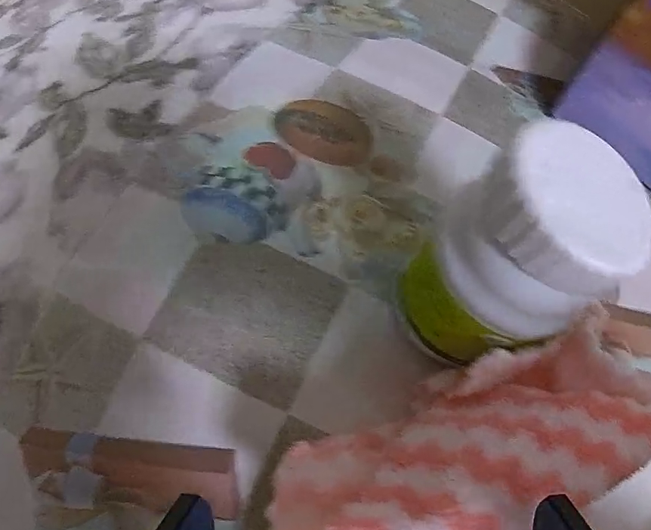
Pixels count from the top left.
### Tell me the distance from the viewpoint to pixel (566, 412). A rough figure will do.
About 0.13 m.

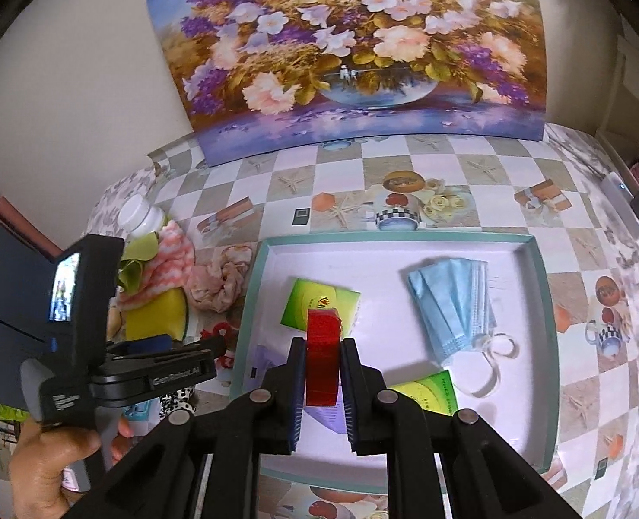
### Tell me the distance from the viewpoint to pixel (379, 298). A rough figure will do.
About 0.25 m.

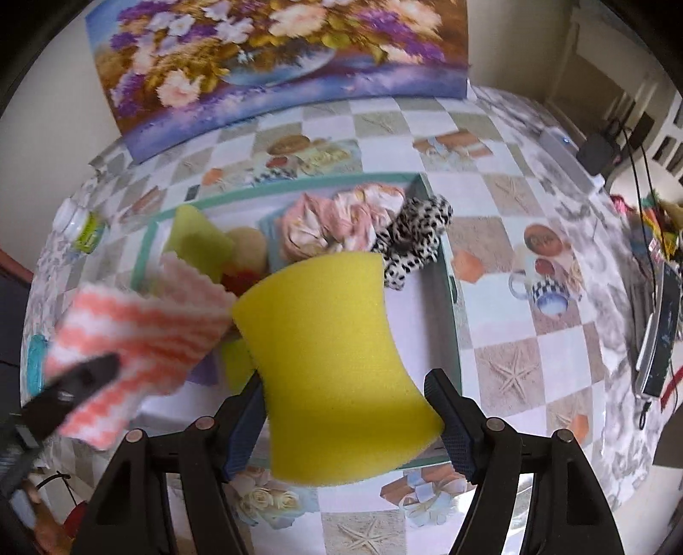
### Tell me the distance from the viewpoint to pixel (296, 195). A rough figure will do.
About 0.23 m.

